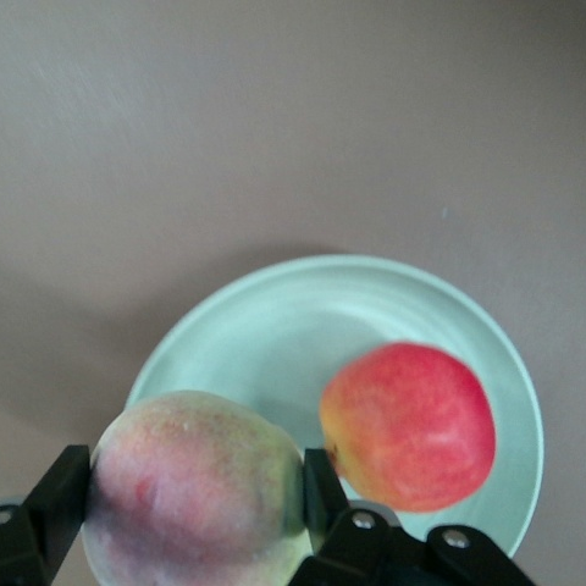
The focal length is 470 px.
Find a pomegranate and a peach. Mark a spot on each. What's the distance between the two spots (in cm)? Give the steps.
Pomegranate: pixel (410, 425), depth ≈ 20.5 cm
Peach: pixel (198, 490), depth ≈ 13.7 cm
Difference across the image ≈ 8.8 cm
Depth difference = 20.5 - 13.7 = 6.8 cm
Straight-line distance = √(difference across the image² + depth difference²) = √(8.8² + 6.8²) = 11.1 cm
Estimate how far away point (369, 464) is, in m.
0.21
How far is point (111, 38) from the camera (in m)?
0.24
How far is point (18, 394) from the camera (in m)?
0.26
